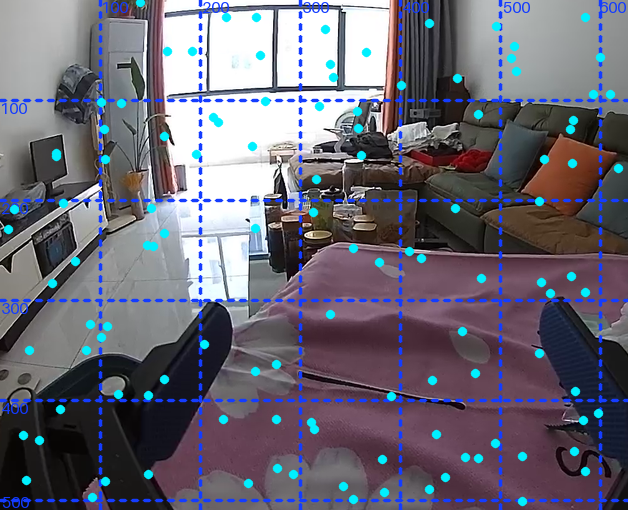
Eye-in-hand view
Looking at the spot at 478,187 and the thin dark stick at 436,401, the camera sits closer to the thin dark stick at 436,401.
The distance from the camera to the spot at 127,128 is 2.92 metres.
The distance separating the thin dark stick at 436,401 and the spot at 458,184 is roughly 2.03 metres.
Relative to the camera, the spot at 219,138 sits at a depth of 4.67 metres.
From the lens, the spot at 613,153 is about 1.36 metres away.
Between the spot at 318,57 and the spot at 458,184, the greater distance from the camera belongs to the spot at 318,57.
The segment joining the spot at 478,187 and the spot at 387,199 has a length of 1.05 metres.
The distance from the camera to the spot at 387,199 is 1.19 metres.
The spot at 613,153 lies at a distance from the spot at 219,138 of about 4.36 metres.
